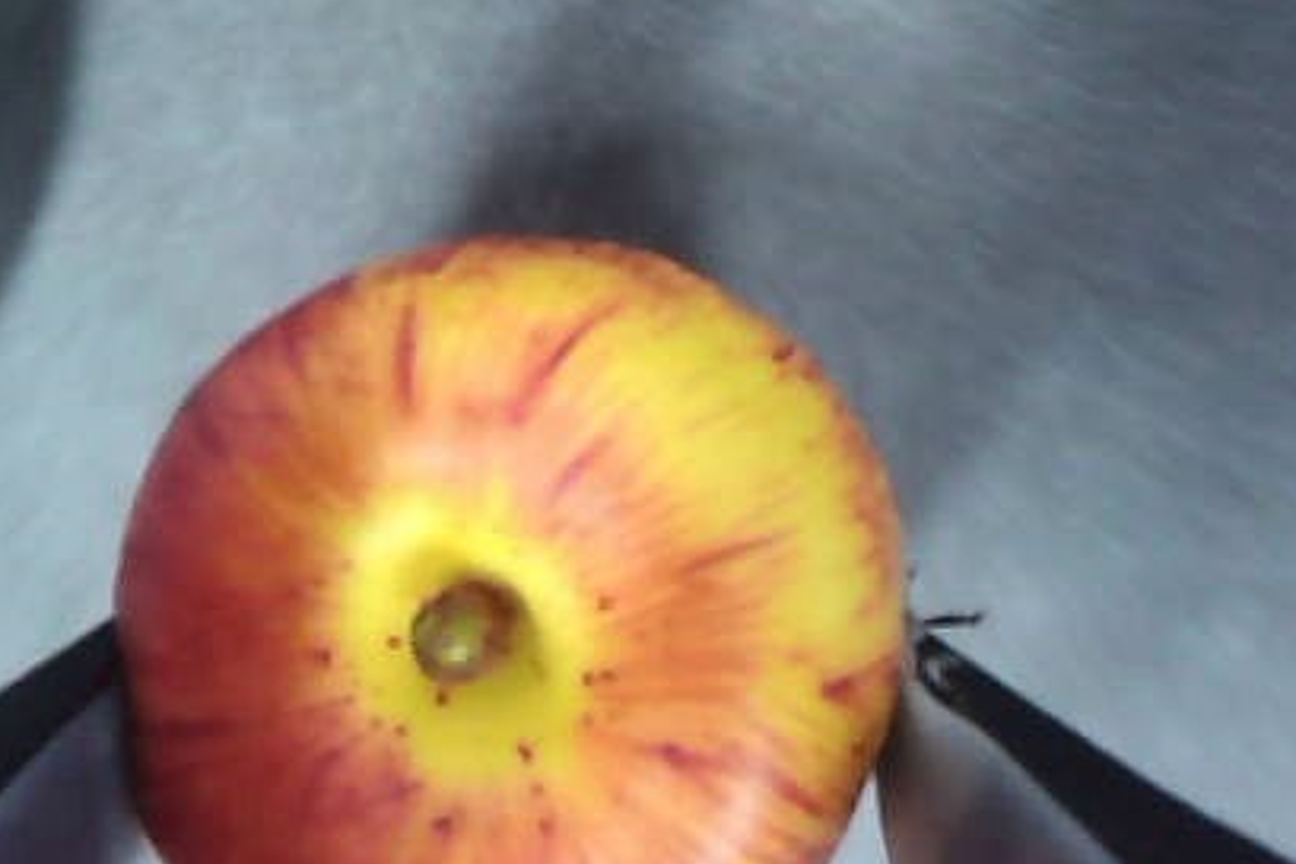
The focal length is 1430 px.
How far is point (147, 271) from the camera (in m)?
0.183
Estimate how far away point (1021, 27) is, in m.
0.175
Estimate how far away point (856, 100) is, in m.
0.177
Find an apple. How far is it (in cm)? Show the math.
Position in the image: (509, 570)
Endpoints: (128, 667), (901, 604)
Span in the image = sqrt((901 - 128)^2 + (667 - 604)^2) = 776 px
True span ≈ 6.2 cm
Distance from the camera = focal length * true span / span in the image = 1430 * 6.2 / 776 = 11.4 cm
